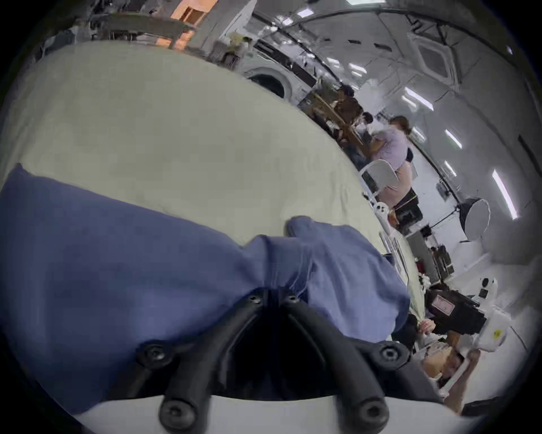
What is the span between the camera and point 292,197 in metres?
0.20

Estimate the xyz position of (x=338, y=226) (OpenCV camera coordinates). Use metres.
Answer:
(0.092, 0.012, 0.209)

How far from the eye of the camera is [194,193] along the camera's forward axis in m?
0.11

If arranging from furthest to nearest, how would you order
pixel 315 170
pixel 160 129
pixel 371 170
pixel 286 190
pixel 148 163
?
1. pixel 371 170
2. pixel 315 170
3. pixel 286 190
4. pixel 160 129
5. pixel 148 163

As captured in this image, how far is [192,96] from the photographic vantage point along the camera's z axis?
0.19 metres

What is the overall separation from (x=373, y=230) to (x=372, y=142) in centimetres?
120.2

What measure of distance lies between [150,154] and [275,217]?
5.02 inches

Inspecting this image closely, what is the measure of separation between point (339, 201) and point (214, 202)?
26.6cm

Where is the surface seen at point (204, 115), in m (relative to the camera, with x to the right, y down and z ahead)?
(-0.091, -0.139, 0.180)

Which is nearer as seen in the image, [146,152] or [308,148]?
[146,152]

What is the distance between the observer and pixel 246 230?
0.12 meters

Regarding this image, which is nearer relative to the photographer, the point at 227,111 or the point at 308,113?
the point at 227,111

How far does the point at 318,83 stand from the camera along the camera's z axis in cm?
111.4

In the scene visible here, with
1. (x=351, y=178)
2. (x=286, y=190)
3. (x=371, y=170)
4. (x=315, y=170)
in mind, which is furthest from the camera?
(x=371, y=170)

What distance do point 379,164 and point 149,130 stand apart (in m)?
1.39

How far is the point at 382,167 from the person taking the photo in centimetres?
105.9

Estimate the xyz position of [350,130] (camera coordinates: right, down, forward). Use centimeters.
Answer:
(76.5, -84.2, 128.8)

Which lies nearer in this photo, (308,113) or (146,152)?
(146,152)

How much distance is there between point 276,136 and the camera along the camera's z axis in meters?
0.29

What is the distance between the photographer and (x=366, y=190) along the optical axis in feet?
2.17

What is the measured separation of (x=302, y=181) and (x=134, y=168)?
221mm

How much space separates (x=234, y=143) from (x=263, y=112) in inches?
9.25

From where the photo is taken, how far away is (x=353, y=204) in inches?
14.57
